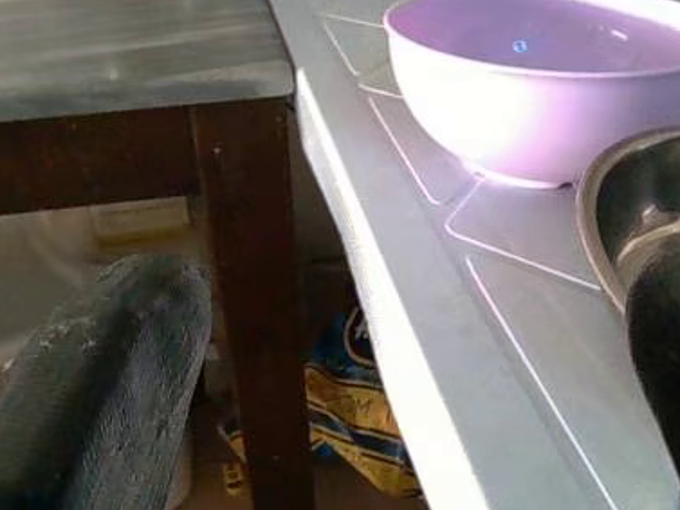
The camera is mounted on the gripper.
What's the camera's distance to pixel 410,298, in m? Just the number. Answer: 0.245
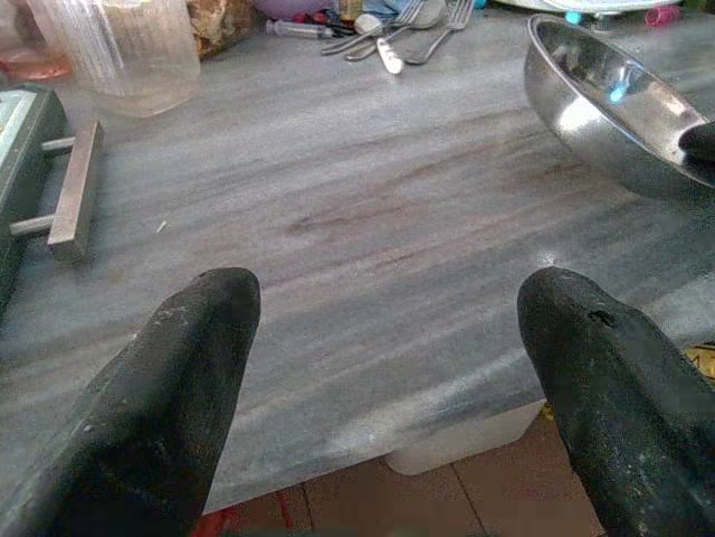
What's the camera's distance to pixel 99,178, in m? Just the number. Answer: 0.260
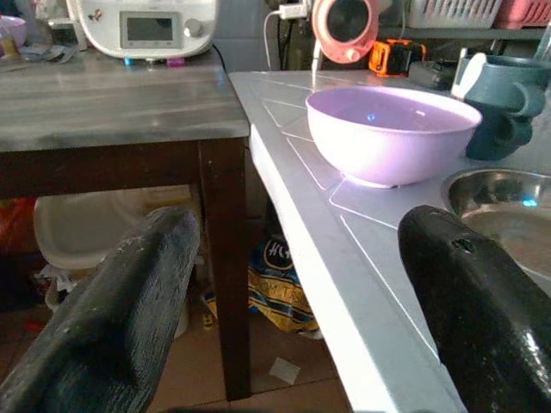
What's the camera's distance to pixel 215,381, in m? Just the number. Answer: 0.877
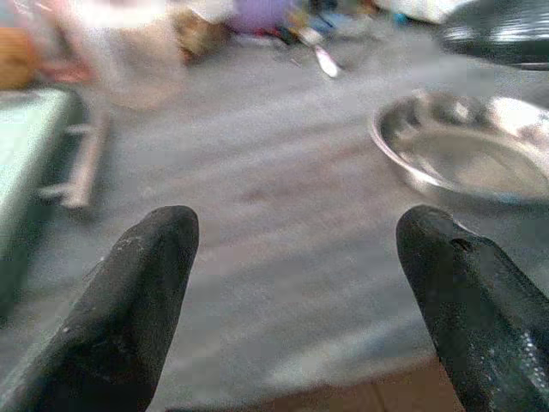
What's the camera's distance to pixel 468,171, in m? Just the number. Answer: 0.230
